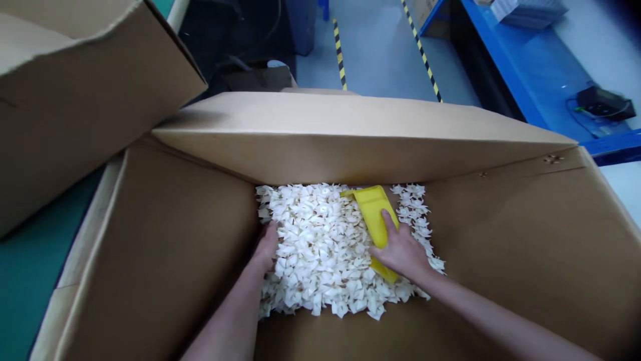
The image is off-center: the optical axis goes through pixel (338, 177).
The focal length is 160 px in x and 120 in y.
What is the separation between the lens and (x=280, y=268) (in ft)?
1.100

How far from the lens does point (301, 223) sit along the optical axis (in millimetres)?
392

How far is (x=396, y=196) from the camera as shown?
1.790 feet

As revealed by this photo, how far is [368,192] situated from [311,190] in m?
0.150

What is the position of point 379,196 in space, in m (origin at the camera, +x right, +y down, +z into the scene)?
(0.088, 0.054, 0.343)

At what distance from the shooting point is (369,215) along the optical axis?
32.9 cm

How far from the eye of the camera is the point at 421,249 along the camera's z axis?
0.296m

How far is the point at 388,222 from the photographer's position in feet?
1.054

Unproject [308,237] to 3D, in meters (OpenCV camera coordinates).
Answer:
(-0.065, 0.173, 0.345)

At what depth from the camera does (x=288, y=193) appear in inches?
16.24

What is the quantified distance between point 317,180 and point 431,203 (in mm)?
375

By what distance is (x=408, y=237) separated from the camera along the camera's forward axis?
30.9cm

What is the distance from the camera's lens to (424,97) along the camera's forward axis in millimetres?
1274

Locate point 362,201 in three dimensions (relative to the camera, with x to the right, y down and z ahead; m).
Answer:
(0.049, 0.065, 0.332)
